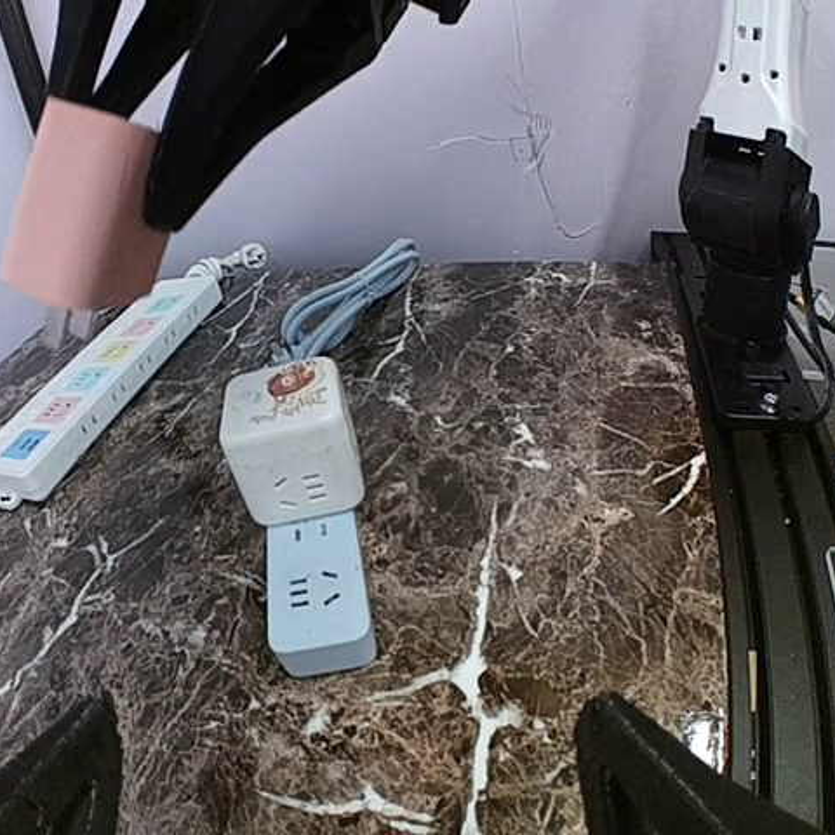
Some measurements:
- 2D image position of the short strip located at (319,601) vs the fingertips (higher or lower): higher
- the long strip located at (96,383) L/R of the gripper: left
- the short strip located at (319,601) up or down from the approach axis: down
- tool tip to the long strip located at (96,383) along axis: 0.366 m
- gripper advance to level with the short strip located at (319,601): 0.133 m
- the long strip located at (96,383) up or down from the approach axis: down
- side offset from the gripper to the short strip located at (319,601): left: 0.013 m
